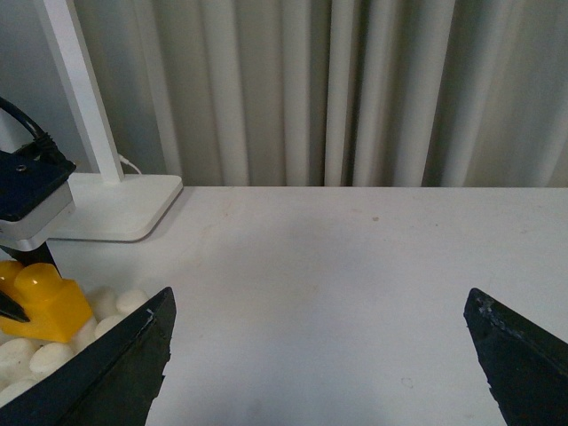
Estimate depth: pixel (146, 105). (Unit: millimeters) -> Roughly 549 mm from the viewpoint.
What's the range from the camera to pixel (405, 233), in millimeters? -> Roughly 431 mm.
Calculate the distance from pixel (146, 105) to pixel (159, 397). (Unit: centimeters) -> 44.1 cm or so.
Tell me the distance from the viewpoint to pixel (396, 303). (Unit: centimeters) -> Close to 33.3 cm.
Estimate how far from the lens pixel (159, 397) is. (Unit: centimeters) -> Depth: 25.8 cm.
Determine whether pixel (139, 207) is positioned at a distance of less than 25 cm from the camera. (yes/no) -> No.
